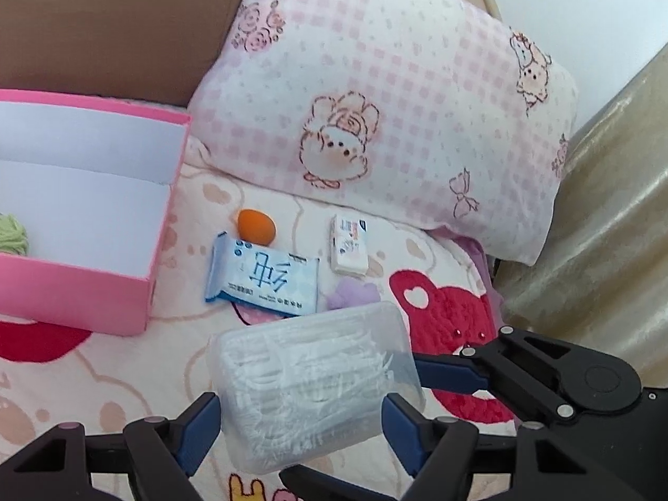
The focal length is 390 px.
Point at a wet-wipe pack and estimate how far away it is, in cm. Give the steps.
Position in the image: (256, 275)
Edge pixels: (210, 265), (317, 285)
Size in pixels = √((317 − 210)² + (285 − 265)²) = 109 px
Physical size ≈ 12.0 cm
Depth = focal length × physical size / size in pixels = 390 × 12.0 / 109 = 42.9 cm
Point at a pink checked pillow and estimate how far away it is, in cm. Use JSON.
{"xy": [395, 102], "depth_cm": 47.2}
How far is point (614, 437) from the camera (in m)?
0.11
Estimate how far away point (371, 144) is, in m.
0.49
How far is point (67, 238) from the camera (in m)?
0.36
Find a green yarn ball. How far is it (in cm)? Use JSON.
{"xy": [4, 235], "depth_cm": 26.7}
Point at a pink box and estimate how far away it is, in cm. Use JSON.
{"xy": [86, 171], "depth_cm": 40.3}
